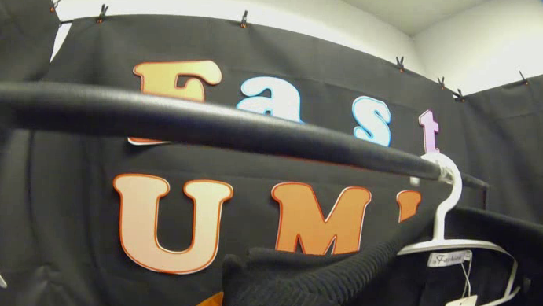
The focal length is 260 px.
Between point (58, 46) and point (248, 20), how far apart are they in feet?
2.558

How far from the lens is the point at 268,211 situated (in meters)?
0.655

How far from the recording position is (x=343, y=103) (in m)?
0.835

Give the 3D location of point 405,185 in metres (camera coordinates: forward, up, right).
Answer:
(0.773, -0.112, 0.468)

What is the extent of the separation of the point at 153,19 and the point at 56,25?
0.416 m

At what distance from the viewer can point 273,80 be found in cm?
80.4

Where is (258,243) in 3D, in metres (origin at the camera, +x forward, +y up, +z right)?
(0.629, -0.273, -0.029)

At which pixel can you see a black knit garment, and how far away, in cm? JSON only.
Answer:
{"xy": [284, 291], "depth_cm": 10.9}

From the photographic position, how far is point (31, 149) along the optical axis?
0.443 metres

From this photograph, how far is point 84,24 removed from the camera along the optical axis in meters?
0.675

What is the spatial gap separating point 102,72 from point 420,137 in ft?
3.774

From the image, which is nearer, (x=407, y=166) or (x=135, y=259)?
(x=407, y=166)

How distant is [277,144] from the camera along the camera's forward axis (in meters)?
0.090

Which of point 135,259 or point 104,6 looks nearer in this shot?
point 135,259

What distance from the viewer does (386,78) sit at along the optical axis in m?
0.905

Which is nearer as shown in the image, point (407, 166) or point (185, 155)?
point (407, 166)

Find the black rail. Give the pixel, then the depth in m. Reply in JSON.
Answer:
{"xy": [142, 118], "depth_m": 0.066}

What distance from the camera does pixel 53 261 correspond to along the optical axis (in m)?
0.429

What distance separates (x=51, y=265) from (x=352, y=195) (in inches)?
36.30
